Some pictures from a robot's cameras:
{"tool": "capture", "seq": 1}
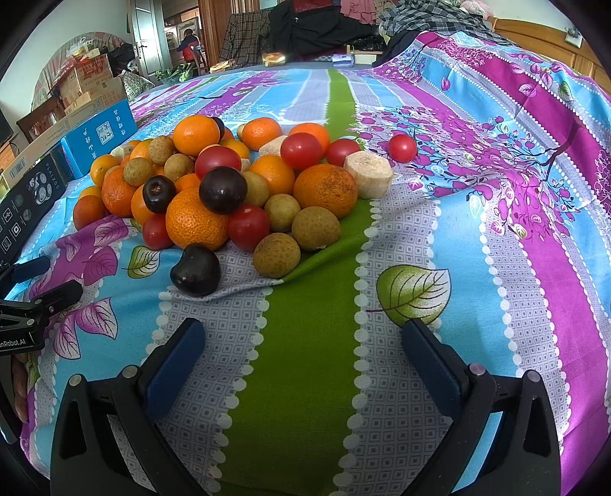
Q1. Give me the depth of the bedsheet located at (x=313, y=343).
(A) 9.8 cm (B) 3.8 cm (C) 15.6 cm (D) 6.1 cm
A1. (A)

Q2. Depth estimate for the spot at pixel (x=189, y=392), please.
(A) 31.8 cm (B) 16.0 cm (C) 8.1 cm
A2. (C)

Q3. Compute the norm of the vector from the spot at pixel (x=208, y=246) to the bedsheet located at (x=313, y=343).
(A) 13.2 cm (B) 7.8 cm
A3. (B)

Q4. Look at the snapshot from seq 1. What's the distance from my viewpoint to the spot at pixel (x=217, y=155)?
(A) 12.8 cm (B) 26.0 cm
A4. (A)

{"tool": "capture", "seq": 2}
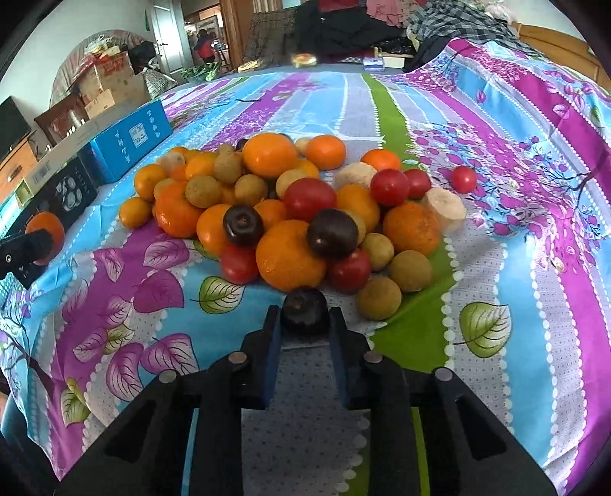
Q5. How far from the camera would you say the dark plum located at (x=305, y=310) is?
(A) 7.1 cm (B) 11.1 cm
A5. (B)

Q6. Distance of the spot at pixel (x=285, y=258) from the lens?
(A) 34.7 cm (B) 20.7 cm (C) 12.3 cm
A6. (C)

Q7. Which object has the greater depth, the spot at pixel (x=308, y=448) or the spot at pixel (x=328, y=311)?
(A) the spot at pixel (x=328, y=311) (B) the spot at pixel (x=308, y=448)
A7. (A)

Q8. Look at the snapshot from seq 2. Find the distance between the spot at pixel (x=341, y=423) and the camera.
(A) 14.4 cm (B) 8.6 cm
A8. (B)

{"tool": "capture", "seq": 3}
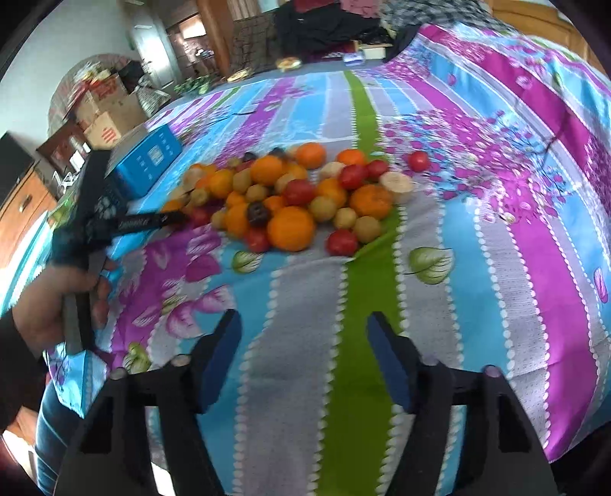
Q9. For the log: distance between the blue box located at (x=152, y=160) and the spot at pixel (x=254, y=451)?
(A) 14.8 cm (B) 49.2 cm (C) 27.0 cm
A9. (B)

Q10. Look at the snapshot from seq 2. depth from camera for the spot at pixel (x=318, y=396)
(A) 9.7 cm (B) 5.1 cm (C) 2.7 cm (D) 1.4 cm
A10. (A)

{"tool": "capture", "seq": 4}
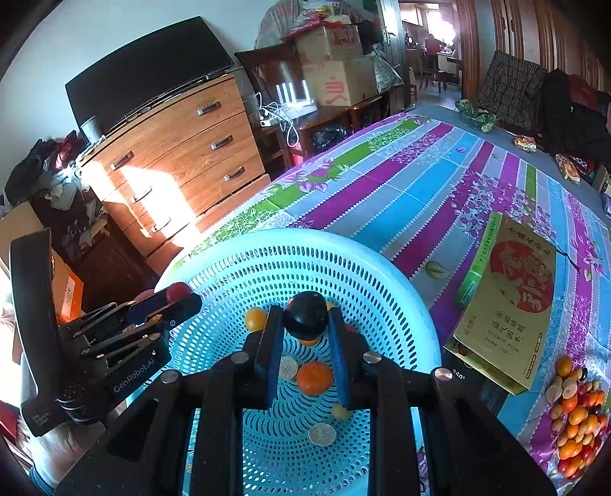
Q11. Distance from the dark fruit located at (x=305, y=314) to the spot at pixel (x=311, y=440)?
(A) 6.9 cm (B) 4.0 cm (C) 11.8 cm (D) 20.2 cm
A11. (D)

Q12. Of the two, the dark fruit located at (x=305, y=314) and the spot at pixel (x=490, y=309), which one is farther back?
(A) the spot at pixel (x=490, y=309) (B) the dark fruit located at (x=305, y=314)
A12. (A)

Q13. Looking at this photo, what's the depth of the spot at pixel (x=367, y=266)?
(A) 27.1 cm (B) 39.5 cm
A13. (A)

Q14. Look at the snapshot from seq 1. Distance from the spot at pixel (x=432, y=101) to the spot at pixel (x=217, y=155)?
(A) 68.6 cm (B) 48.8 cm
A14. (B)

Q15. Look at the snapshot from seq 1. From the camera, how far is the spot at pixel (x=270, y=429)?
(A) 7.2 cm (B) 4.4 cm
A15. (A)

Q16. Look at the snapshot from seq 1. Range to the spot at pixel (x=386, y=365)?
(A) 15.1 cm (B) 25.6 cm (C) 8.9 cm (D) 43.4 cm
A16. (C)

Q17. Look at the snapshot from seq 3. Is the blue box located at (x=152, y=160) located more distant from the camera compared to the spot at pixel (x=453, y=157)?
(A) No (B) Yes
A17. (B)

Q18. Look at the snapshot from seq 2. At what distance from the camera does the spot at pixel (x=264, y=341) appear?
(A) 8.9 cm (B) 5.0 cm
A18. (A)

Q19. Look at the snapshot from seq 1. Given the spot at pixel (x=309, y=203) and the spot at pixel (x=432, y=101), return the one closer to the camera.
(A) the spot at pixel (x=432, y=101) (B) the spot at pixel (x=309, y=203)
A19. (B)

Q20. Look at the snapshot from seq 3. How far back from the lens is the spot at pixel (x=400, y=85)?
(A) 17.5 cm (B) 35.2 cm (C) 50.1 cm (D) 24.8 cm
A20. (C)

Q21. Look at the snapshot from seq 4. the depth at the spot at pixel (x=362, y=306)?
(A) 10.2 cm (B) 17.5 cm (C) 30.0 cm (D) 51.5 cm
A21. (C)

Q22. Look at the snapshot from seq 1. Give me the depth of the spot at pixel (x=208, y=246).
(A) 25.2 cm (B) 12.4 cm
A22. (B)

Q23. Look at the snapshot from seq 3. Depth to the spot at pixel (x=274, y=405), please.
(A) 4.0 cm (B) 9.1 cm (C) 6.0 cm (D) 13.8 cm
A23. (D)

